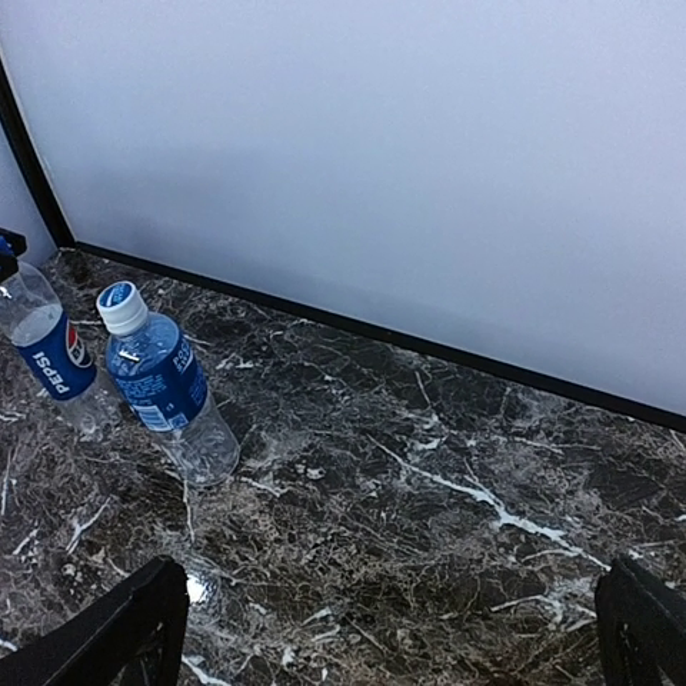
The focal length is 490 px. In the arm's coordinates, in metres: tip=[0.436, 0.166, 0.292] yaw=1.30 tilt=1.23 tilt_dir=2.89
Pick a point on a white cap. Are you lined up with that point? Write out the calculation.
White cap: pixel (122, 306)
Where the gripper would land if lowered vertically: below the image
Offset right in the image ≈ -0.177 m
Offset up in the image ≈ 0.185 m
Image right, in the arm's axes = (cos(yaw), sin(yaw)) = (cos(1.30), sin(1.30)) = (0.267, 0.964)
Image up, in the arm's axes = (-sin(yaw), cos(yaw)) = (-0.964, 0.267)
Move = offset right * image right + offset up * image up = -0.177 * (0.267, 0.964) + 0.185 * (-0.964, 0.267) = (-0.226, -0.121) m
Goal = tip + move = (0.436, 0.166) + (-0.226, -0.121) = (0.210, 0.045) m
Length of the move = sqrt((-0.226)^2 + (-0.121)^2) = 0.256 m
Lined up (within 0.02 m)? 0.256 >= 0.02, so no
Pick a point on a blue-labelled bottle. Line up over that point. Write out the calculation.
Blue-labelled bottle: pixel (156, 372)
Where the gripper would land if lowered vertically: below the image
Offset right in the image ≈ -0.168 m
Offset up in the image ≈ 0.174 m
Image right, in the arm's axes = (cos(yaw), sin(yaw)) = (cos(1.30), sin(1.30)) = (0.267, 0.964)
Image up, in the arm's axes = (-sin(yaw), cos(yaw)) = (-0.964, 0.267)
Move = offset right * image right + offset up * image up = -0.168 * (0.267, 0.964) + 0.174 * (-0.964, 0.267) = (-0.213, -0.115) m
Goal = tip + move = (0.436, 0.166) + (-0.213, -0.115) = (0.223, 0.051) m
Length of the move = sqrt((-0.213)^2 + (-0.115)^2) = 0.242 m
Lined up already (within 0.02 m)? 0.242 >= 0.02, so no
